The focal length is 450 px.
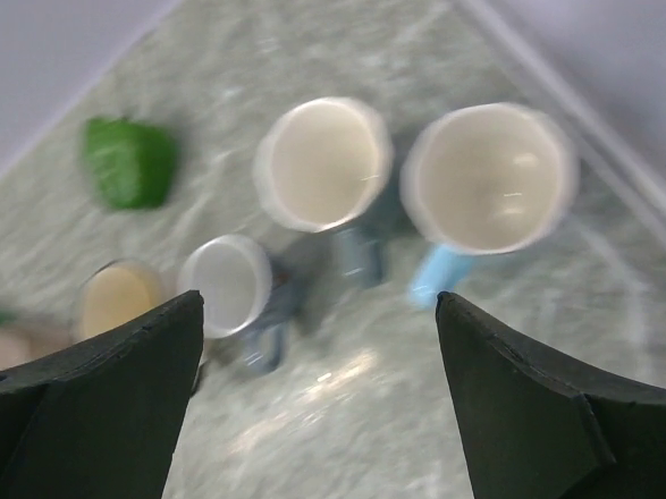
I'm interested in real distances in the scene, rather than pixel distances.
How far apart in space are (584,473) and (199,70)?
494 millimetres

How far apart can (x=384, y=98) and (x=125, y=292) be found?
10.65 inches

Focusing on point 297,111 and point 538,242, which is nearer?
point 297,111

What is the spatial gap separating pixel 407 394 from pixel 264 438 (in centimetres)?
13.1

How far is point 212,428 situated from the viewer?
1.305ft

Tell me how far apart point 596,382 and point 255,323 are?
0.832 feet

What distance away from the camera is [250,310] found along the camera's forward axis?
30.3cm

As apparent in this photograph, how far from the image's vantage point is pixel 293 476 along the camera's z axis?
364mm

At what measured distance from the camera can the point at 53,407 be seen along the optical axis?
7.2 cm

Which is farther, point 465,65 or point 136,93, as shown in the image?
point 136,93

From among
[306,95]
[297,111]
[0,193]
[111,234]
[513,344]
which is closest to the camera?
[513,344]

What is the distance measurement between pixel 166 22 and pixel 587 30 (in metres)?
0.423

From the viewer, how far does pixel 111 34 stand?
1.611 feet

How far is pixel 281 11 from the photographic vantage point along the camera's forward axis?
0.440 meters

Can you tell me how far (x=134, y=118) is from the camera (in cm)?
49.2

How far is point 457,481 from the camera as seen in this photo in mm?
319

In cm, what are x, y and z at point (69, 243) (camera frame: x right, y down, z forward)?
(-29.6, -0.7, 50.0)

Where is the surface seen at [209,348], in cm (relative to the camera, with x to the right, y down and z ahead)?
(-11.3, 9.1, 41.0)

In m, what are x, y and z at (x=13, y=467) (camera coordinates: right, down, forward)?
(-0.046, 0.032, 0.064)

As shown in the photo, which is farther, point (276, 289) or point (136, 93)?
point (136, 93)

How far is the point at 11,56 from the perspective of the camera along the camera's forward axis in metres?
0.457

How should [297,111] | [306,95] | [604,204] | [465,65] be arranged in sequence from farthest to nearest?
[306,95] > [465,65] > [604,204] > [297,111]

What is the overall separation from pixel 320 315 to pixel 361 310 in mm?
36
